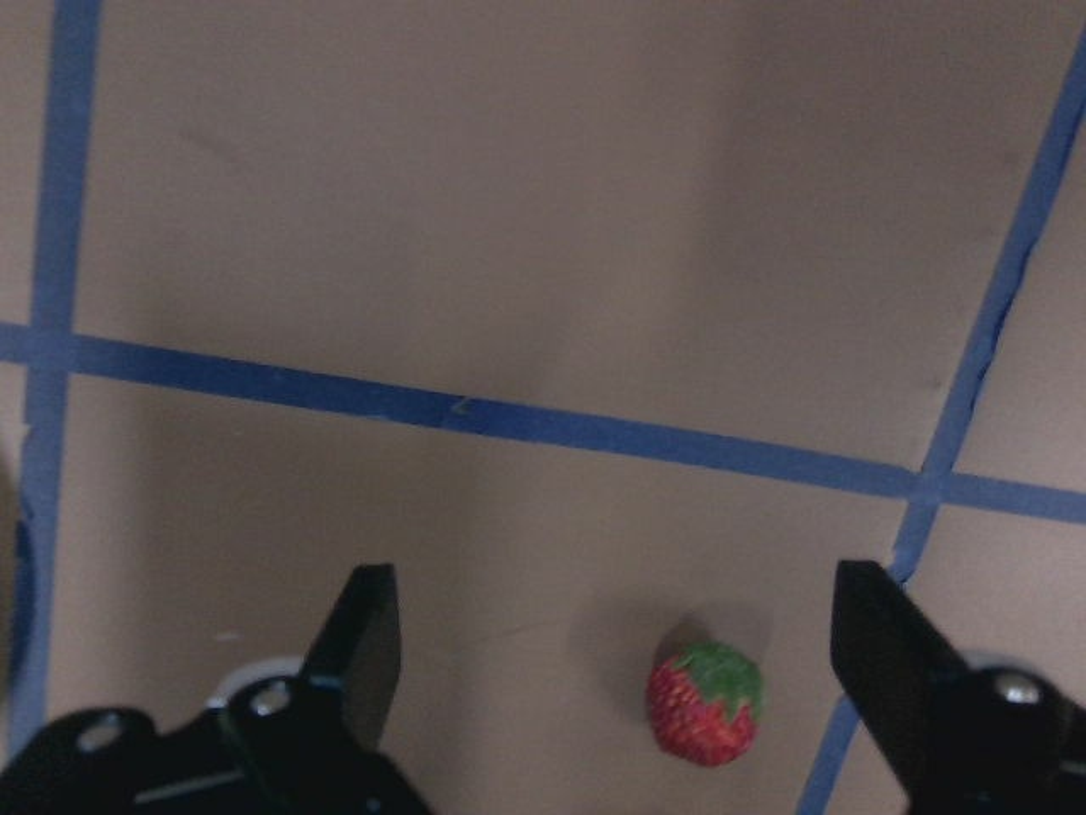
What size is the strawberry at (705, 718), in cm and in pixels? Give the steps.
Real size: about 3.1 cm
Edges: (705, 642), (705, 764)
Apparent size = 764 - 642 = 122 px
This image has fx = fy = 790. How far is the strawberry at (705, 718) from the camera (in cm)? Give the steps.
Distance from the camera = focal length * real size / apparent size = 790 * 3.1 / 122 = 20.1 cm
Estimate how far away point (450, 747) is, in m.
0.234
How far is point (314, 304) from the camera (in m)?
0.193
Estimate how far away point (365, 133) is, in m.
0.183
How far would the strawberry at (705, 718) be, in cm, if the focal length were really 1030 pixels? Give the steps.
Distance from the camera = focal length * real size / apparent size = 1030 * 3.1 / 122 = 26.2 cm
